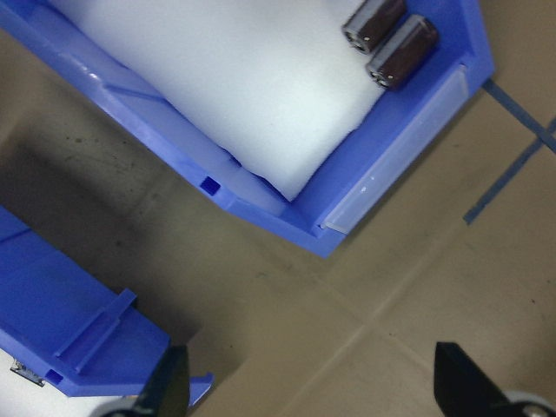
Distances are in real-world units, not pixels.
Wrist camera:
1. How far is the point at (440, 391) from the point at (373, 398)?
Around 25 cm.
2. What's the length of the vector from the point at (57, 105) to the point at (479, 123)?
~34 cm
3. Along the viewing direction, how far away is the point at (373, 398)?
Roughly 36 cm from the viewpoint.
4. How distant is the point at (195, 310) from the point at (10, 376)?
Close to 17 cm.
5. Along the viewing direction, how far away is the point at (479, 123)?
The point at (479, 123) sits about 32 cm away.
